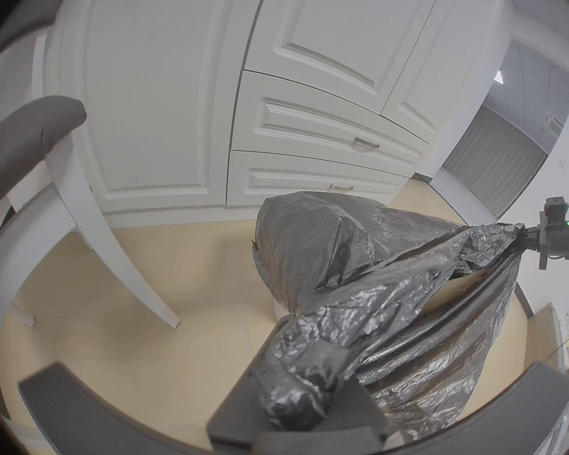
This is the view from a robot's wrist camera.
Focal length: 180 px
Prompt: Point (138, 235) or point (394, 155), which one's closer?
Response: Point (138, 235)

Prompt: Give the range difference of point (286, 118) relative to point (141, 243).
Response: -0.069 metres

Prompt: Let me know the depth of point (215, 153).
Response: 0.394 metres

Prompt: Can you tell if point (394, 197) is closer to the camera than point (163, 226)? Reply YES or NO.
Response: NO

